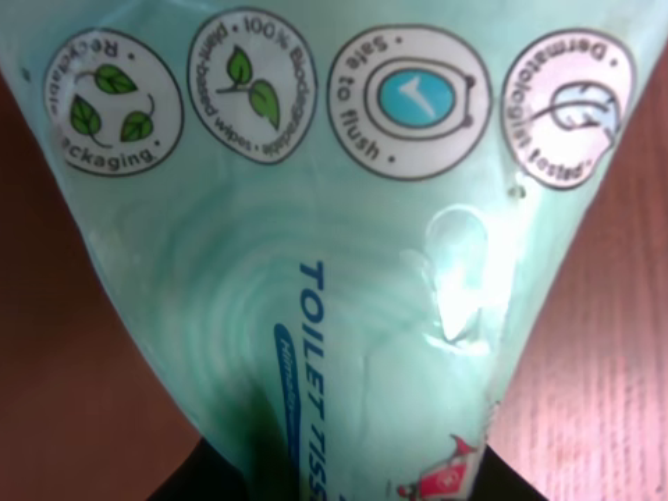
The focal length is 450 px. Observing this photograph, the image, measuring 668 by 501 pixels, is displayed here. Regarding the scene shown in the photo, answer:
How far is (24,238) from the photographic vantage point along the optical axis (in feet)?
0.827

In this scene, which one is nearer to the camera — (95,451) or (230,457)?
(230,457)

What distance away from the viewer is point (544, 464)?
0.238m

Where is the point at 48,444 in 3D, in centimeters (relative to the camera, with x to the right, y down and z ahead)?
(-15.3, 10.4, 23.8)

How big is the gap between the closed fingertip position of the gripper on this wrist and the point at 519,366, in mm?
183

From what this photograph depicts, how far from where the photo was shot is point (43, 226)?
0.830ft

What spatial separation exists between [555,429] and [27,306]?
0.971 feet

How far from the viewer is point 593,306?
0.814 ft

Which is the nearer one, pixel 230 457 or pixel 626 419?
pixel 230 457

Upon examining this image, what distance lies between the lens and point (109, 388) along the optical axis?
0.242m

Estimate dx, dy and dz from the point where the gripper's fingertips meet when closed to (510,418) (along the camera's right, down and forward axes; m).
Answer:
(0.095, 0.055, 0.146)

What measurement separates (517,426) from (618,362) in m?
0.066

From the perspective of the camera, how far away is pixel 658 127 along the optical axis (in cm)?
26.0

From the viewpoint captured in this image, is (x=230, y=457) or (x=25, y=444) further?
(x=25, y=444)

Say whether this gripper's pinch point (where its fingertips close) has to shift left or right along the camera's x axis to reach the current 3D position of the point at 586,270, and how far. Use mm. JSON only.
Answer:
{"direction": "right", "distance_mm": 141}

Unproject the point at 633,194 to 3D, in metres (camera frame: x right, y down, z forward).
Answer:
(0.170, -0.032, 0.255)

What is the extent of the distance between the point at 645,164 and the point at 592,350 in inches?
4.33

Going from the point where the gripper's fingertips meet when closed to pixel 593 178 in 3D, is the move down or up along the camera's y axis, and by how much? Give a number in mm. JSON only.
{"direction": "up", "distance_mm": 74}

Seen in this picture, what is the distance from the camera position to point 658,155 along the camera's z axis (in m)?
0.258

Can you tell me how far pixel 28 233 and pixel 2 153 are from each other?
51 millimetres

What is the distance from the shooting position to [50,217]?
25.4cm

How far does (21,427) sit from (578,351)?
304mm

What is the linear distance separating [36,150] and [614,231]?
33.3cm

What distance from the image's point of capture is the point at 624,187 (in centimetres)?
25.6

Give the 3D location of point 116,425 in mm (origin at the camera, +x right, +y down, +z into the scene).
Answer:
(-117, 94, 240)
